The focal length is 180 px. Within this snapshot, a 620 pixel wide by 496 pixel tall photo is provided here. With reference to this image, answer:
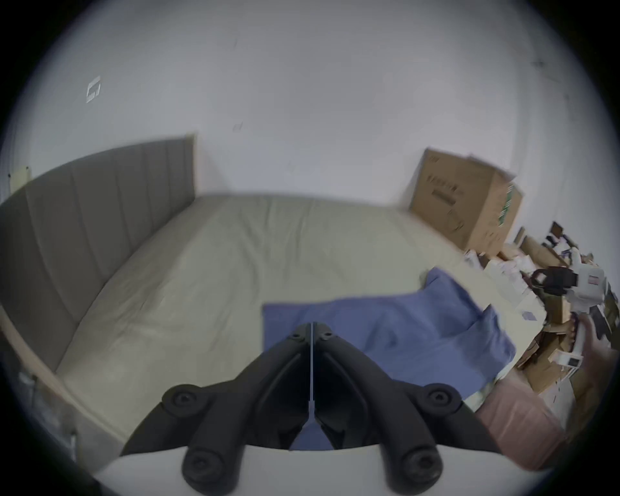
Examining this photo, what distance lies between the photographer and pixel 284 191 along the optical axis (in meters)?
1.111

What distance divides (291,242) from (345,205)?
59.5cm

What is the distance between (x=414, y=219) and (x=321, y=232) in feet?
2.427

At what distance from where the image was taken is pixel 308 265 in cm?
53.7

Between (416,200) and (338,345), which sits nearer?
(338,345)

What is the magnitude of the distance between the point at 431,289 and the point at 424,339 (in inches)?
7.58

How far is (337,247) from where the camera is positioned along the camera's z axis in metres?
0.647

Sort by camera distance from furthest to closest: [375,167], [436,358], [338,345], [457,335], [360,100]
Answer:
[375,167] > [360,100] > [457,335] > [436,358] > [338,345]

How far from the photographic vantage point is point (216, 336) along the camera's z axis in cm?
30.2

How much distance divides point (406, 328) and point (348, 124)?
109.8 centimetres

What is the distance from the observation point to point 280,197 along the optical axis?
1102 millimetres

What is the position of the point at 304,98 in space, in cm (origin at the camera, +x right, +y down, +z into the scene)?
(-3.4, -86.0, 82.4)

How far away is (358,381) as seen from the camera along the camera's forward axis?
57mm

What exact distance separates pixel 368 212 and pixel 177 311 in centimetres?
102.4

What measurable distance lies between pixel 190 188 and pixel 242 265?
2.348ft

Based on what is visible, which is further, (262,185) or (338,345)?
(262,185)

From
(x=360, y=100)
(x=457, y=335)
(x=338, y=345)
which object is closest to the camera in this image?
(x=338, y=345)

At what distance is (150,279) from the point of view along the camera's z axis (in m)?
0.388

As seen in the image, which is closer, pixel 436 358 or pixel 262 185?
pixel 436 358

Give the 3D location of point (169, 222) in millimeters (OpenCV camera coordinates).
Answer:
(-640, -121, 674)

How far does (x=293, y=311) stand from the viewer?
0.386 m

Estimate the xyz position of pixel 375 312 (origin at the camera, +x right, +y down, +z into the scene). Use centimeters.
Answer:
(15.0, 14.7, 39.1)

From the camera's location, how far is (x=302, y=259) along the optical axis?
21.98 inches
